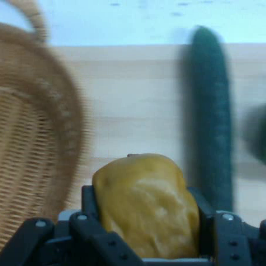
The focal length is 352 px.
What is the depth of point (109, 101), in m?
0.401
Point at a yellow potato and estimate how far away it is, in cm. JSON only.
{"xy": [148, 204], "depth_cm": 14.7}
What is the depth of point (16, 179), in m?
0.392
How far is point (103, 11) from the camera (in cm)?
43.5
